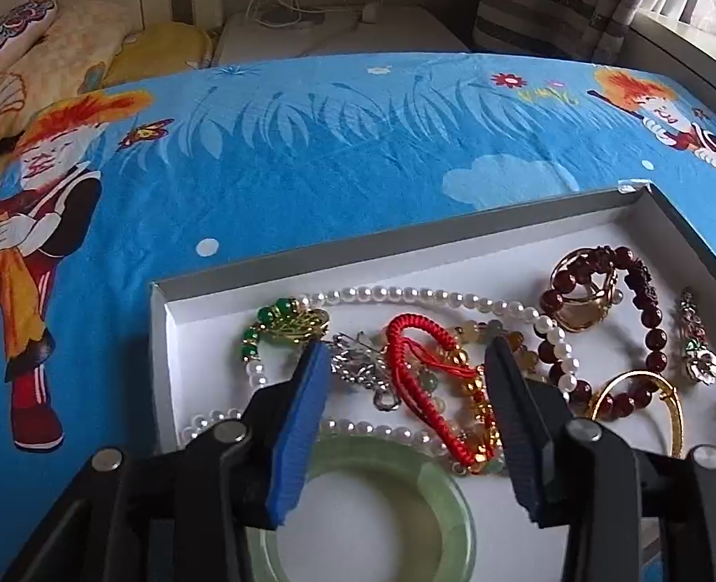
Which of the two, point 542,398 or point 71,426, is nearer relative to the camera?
point 542,398

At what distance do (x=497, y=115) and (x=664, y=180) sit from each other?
15.5 cm

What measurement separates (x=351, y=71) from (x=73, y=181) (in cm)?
25.4

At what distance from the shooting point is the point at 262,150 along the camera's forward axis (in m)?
0.28

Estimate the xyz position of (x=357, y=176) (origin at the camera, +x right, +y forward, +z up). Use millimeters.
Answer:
(-1, 261, 71)

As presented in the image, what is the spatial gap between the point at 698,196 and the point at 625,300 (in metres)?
0.18

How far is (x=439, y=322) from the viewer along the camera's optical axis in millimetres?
193

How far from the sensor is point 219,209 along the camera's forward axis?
9.42 inches

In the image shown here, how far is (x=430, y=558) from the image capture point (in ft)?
0.44

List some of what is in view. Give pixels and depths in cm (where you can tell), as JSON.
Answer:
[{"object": "shallow grey-rimmed tray", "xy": [339, 253], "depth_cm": 19.1}, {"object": "pearl necklace", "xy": [410, 297]}, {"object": "jade bangle", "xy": [368, 547]}, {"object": "red cord bracelet", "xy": [431, 385]}]

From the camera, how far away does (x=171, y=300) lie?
0.580ft

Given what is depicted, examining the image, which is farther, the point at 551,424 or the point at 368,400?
the point at 368,400

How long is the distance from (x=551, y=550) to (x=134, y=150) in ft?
1.11

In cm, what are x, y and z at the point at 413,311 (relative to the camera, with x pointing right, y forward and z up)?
(2.5, 19.8, -0.9)

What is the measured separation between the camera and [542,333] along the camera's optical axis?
0.17 meters

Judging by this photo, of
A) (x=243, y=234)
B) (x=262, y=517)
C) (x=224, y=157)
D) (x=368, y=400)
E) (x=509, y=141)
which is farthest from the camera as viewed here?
(x=509, y=141)

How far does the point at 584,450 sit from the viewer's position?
70mm

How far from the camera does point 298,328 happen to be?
18.7 cm
